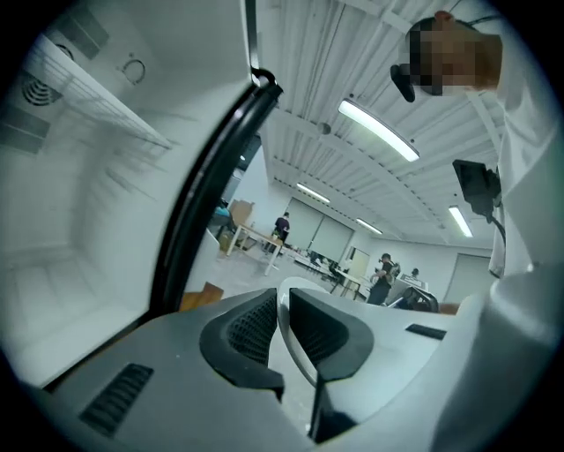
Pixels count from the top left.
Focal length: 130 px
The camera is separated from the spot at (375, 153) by 2.529 m.
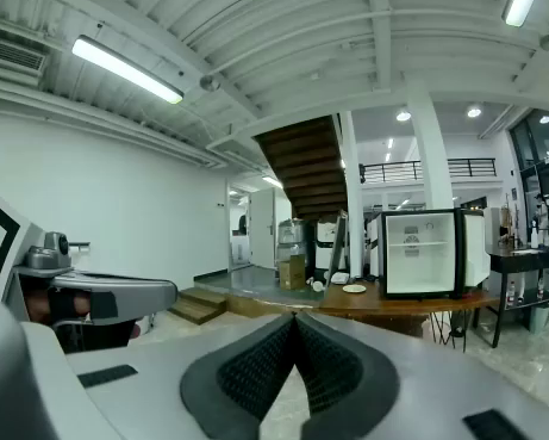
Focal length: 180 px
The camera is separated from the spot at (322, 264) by 3.603 m.
